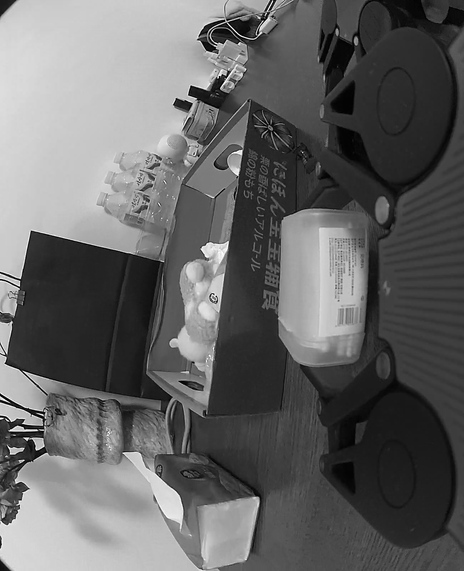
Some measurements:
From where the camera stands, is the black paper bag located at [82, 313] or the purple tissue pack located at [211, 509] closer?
purple tissue pack

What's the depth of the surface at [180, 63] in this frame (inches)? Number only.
29.0

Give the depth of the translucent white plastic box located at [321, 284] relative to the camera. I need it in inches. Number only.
4.6

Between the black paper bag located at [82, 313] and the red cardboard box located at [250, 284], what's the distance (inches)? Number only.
13.6

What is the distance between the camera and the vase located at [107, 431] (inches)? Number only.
14.6

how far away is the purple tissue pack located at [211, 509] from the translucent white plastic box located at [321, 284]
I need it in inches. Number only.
8.3

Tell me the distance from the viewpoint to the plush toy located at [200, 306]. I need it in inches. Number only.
10.7

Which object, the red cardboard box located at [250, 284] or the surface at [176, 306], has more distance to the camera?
surface at [176, 306]

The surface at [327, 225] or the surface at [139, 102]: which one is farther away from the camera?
surface at [139, 102]

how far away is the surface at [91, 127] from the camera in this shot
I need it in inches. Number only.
21.6

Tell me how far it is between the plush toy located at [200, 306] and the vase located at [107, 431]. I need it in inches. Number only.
12.3

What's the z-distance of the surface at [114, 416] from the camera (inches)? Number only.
15.5

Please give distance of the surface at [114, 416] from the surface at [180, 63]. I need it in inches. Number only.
44.9

